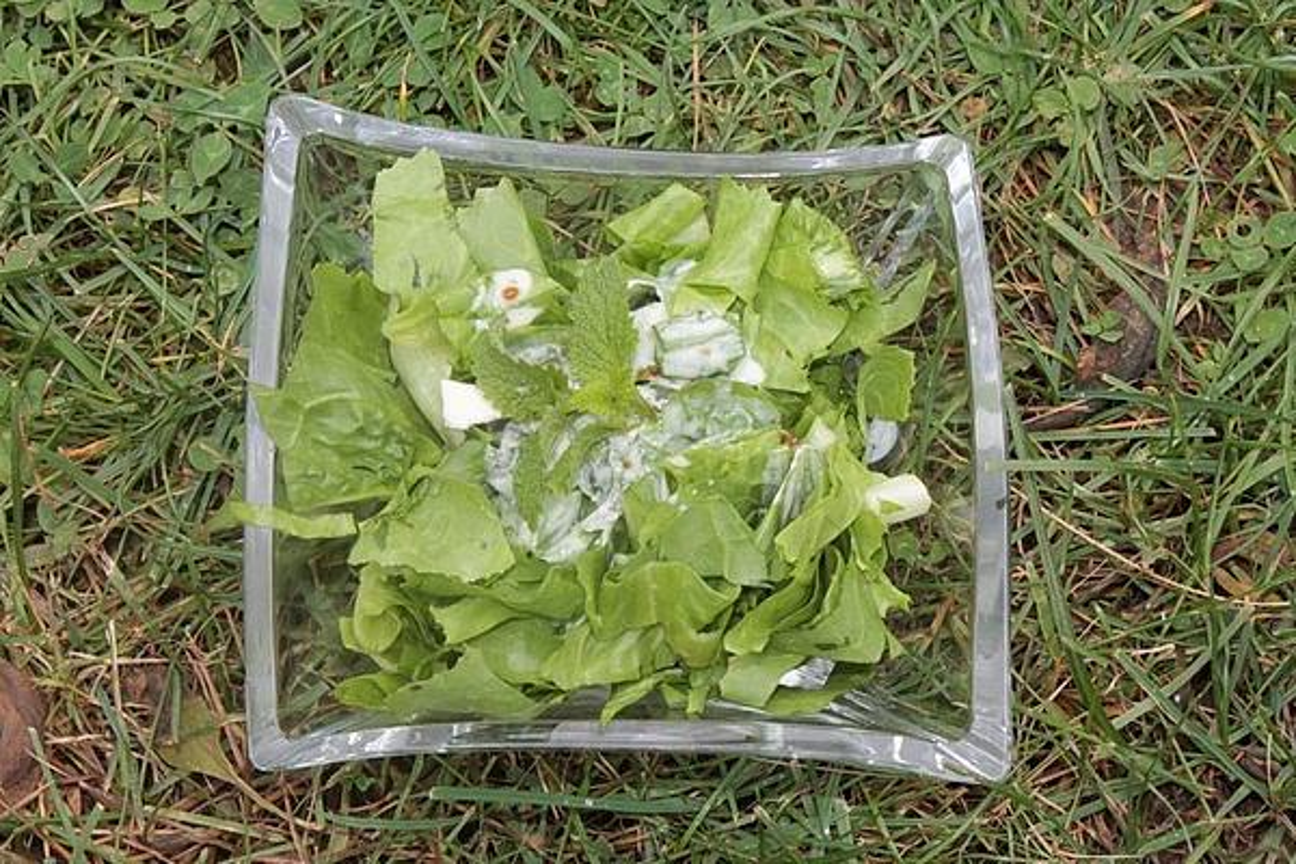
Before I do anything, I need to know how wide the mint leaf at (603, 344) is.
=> About 0.7 in
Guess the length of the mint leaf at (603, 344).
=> About 1.6 in
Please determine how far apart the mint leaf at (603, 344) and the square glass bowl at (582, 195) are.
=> About 3.4 in
